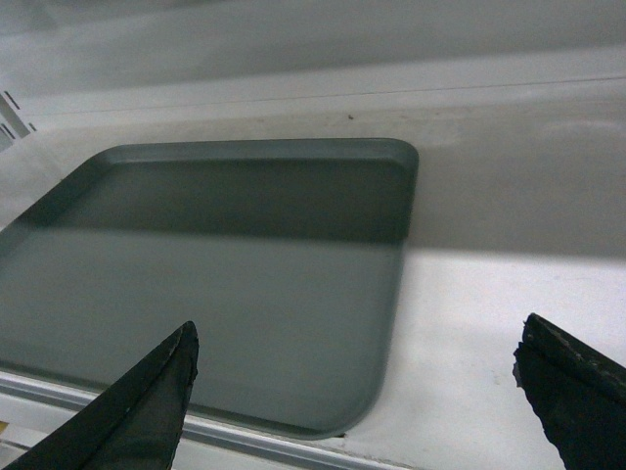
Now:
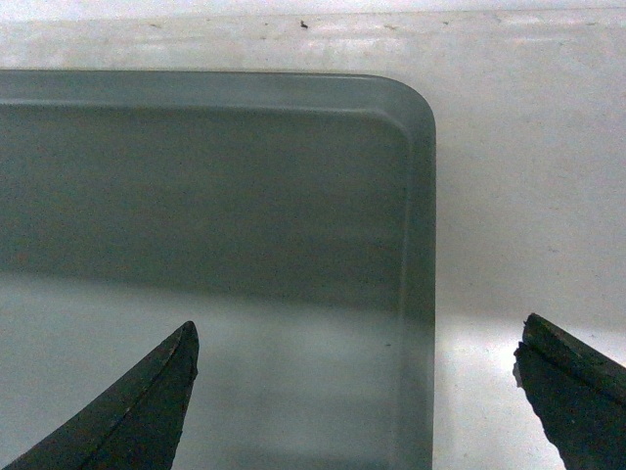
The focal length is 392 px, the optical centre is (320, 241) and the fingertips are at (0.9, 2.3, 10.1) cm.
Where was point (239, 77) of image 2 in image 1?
[312, 142]
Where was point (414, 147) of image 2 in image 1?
[407, 173]
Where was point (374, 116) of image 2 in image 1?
[386, 159]
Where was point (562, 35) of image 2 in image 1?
[507, 118]
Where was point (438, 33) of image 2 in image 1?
[431, 119]
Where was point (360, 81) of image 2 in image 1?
[381, 142]
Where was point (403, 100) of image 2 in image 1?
[403, 150]
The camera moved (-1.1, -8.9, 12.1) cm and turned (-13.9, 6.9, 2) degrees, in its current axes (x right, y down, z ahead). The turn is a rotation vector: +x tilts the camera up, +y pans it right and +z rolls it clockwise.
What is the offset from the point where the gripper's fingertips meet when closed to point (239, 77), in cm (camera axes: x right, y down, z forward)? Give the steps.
Match in image 1: (312, 142)
Lens distortion: small
With the camera's turn undone = (312, 142) rotated by (13.9, -6.9, -2) degrees = (255, 31)
Disparity in y = 31 − 77 = -46 px
Pixels from centre = 31 − 241 = -210 px
Depth = (focal length × move down − pixels from centre × move ahead) ÷ disparity = (392 × (-8.9) − (-210) × 12.1) ÷ (-46) = (-3488.8 − (-2541)) ÷ (-46) = -947.8 ÷ (-46) = 20.6 cm
Right of the camera = (x − centre x) × depth ÷ focal length = (239 − 320) × 20.6 ÷ 392 = -4.3 cm
Down from the camera = (y − centre y) × depth ÷ focal length = (77 − 241) × 20.6 ÷ 392 = -8.6 cm
Offset = (right, down, depth) − fingertips = (-4.3, -8.6, 20.6) − (0.9, 2.3, 10.1) = (-5.2, -10.9, 10.5) cm
Between the fingers? no
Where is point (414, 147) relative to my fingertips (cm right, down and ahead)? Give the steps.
Match in image 1: (407, 173)
Lens distortion: small
With the camera's turn undone = (407, 173) rotated by (13.9, -6.9, -2) degrees = (359, 69)
Disparity in y = 69 − 147 = -78 px
Pixels from centre = 69 − 241 = -172 px
Depth = (focal length × move down − pixels from centre × move ahead) ÷ disparity = (392 × (-8.9) − (-172) × 12.1) ÷ (-78) = (-3488.8 − (-2081.2)) ÷ (-78) = -1407.6 ÷ (-78) = 18.0 cm
Right of the camera = (x − centre x) × depth ÷ focal length = (414 − 320) × 18.0 ÷ 392 = 4.3 cm
Down from the camera = (y − centre y) × depth ÷ focal length = (147 − 241) × 18.0 ÷ 392 = -4.3 cm
Offset = (right, down, depth) − fingertips = (4.3, -4.3, 18.0) − (0.9, 2.3, 10.1) = (3.4, -6.6, 7.9) cm
Between the fingers? no
